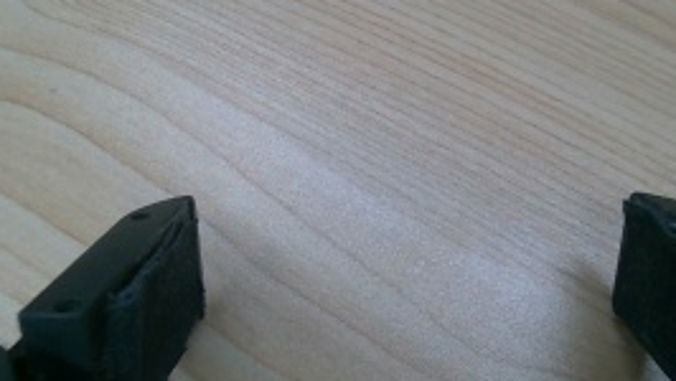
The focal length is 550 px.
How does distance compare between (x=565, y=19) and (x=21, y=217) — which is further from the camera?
(x=565, y=19)

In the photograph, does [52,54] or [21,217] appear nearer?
[21,217]

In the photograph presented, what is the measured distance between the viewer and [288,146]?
0.121 meters

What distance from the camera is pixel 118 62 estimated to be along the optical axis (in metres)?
0.134

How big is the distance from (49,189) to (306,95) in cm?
5.8

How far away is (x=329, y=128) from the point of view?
0.123 metres

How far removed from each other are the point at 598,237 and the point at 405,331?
4.4 cm

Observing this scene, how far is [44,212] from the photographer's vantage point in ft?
0.377

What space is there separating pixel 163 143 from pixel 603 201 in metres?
0.094

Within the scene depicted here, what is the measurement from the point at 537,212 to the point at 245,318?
6.1 centimetres

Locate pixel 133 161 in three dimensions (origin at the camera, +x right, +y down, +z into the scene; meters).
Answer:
(-0.044, -0.006, 0.120)

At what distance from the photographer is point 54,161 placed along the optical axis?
12.1 cm

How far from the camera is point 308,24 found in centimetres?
13.8

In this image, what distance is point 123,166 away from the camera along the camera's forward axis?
0.392 ft

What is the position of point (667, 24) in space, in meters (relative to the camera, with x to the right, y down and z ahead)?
(0.083, -0.042, 0.136)

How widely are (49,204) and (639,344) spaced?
0.118m

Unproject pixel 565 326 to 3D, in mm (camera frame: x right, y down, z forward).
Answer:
(42, 25, 100)

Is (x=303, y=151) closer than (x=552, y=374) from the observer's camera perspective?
No

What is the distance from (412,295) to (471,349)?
14 millimetres

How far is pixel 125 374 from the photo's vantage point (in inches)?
2.52

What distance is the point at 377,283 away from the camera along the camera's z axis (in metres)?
0.105
